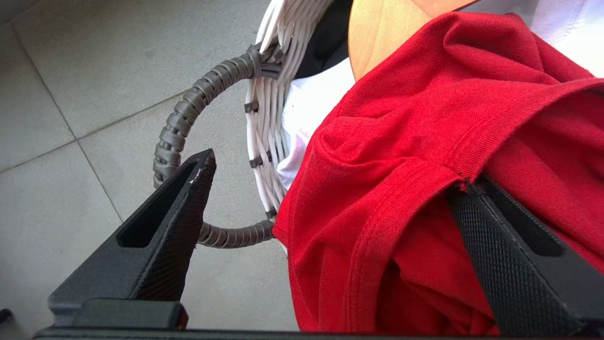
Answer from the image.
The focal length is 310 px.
I'd like the distance from the camera to the spot at pixel (x=51, y=219). Report lengths in cm. -> 75.6
Quick one: depth of the spot at pixel (x=107, y=129), in cm? -> 62.9
Camera-wise, the spot at pixel (x=388, y=23) or the spot at pixel (x=549, y=154), which is closer? -> spot at pixel (x=549, y=154)
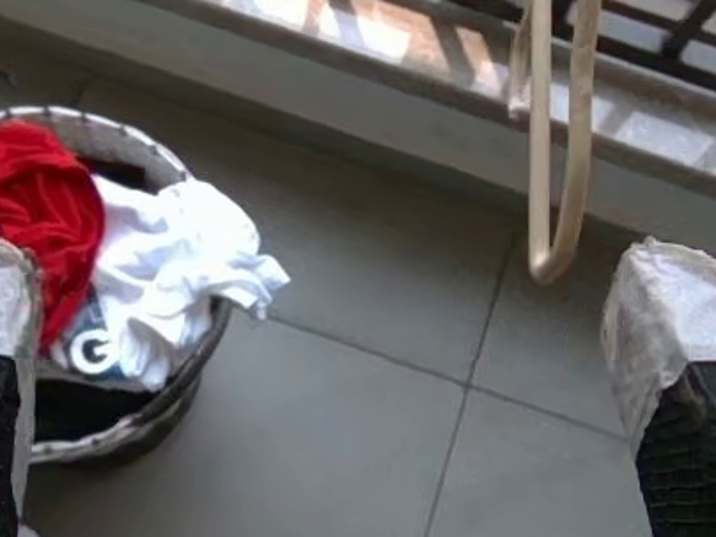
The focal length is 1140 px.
I'd like the distance from the camera to the spot at pixel (x=316, y=468). Report lengths in cm. -> 135.6
Quick one: depth of the floor-level laundry basket seen at (x=144, y=413), in cm? -> 102.3
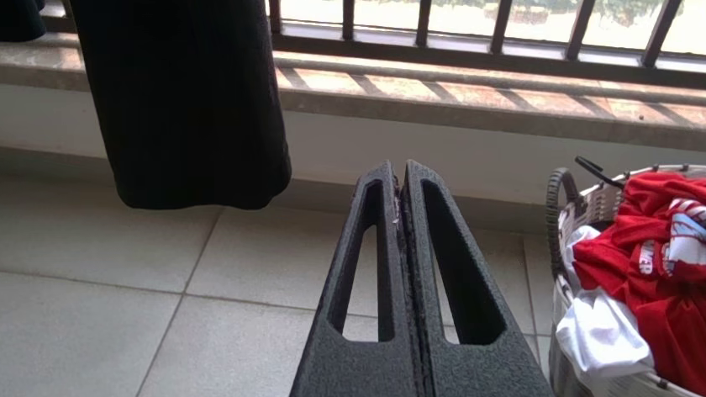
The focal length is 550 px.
I'd like the distance from the camera to the black shirt seen at (x=171, y=44). Report lengths in cm. -> 31.1
Quick one: depth of the spot at pixel (x=71, y=193), in cm? -> 109.8
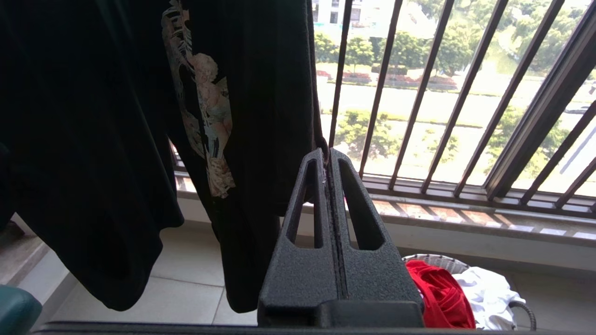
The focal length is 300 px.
I'd like the distance from the camera to the spot at pixel (x=403, y=144). Report lengths in cm. -> 106.6
Quick one: depth of the spot at pixel (x=401, y=227), in cm? -> 117.8
